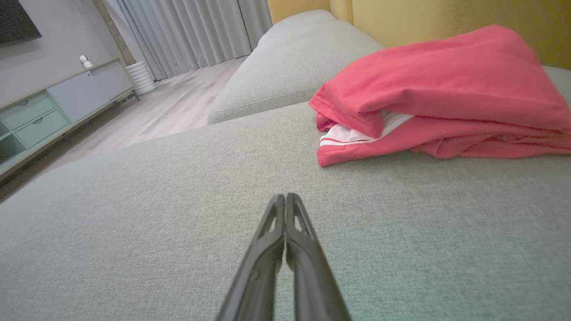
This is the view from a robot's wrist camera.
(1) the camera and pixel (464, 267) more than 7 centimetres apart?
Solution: Yes.
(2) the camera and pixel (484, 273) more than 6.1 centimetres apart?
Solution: Yes.
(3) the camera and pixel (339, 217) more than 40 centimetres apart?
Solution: No.
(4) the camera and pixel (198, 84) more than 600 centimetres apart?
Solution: No.
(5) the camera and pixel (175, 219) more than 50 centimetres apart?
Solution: No.
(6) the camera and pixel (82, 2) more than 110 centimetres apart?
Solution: Yes.
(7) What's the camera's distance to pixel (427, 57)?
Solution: About 24.1 centimetres.
